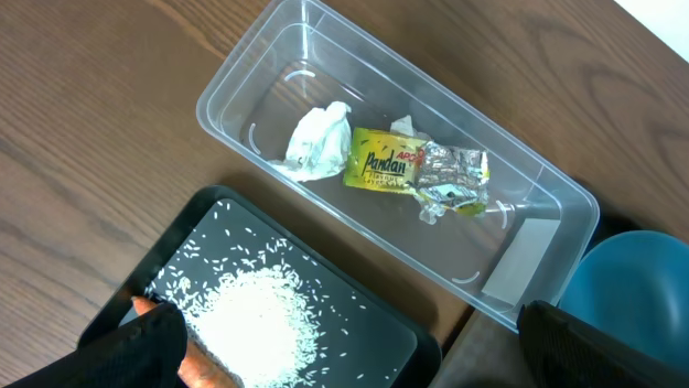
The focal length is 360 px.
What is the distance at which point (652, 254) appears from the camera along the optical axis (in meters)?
0.38

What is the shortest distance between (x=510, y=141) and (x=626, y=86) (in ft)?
0.86

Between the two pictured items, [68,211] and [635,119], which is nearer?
[68,211]

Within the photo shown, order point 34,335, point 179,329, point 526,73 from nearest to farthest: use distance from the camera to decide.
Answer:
point 179,329
point 34,335
point 526,73

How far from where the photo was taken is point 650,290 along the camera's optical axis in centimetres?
40.1

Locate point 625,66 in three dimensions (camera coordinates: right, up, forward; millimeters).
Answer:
(343, 155, 426)

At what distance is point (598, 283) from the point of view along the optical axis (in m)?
0.39

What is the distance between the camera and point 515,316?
0.957 feet

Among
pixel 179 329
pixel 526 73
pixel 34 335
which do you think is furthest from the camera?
pixel 526 73

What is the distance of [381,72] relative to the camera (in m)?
0.31

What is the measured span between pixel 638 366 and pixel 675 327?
0.49m

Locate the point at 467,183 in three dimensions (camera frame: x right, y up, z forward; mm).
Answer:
(106, 9, 306)

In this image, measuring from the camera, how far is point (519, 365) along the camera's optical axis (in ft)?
1.24

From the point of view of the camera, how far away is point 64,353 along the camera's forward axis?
32.4 centimetres

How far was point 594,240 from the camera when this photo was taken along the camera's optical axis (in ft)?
1.32

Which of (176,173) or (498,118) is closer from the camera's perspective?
(176,173)

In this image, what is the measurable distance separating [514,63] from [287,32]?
0.27 metres

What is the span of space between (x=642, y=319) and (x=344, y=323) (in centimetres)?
34.2

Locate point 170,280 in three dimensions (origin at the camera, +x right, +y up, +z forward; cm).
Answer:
(-16.3, -8.1, 33.5)

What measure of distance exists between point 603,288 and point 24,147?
60.8cm

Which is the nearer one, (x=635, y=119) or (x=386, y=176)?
(x=386, y=176)

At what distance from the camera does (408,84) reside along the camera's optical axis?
11.80 inches

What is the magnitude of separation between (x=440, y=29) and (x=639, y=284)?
370mm
